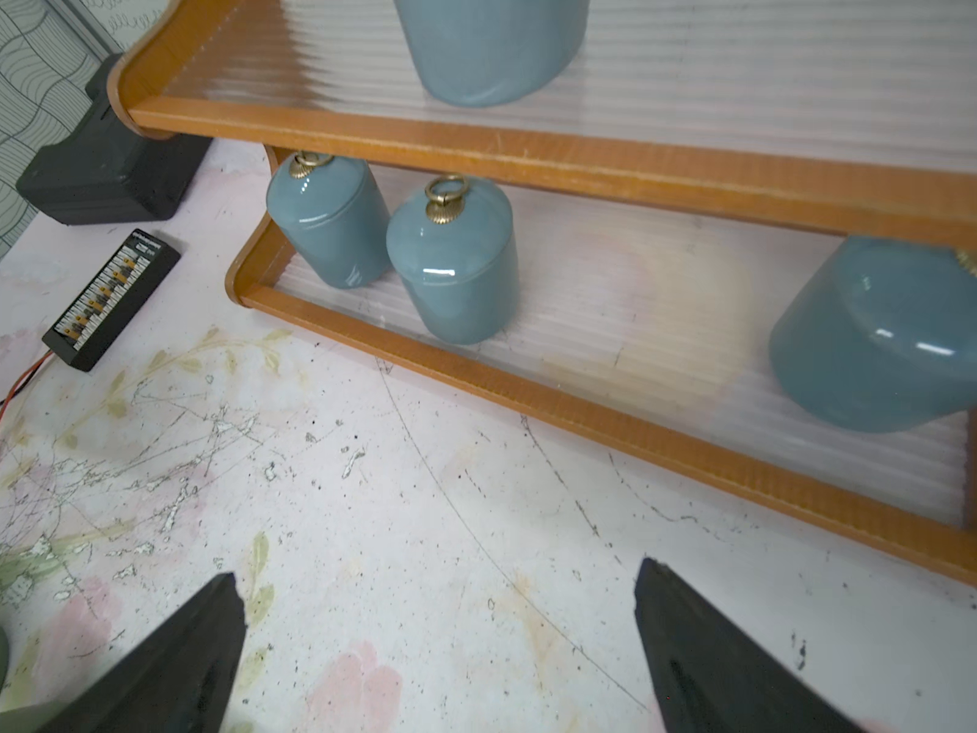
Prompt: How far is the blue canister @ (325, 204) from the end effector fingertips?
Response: About 23.5 centimetres

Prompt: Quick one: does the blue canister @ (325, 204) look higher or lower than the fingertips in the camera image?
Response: Higher

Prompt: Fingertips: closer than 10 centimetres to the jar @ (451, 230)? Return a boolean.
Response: False

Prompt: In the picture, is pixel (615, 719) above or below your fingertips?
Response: Below

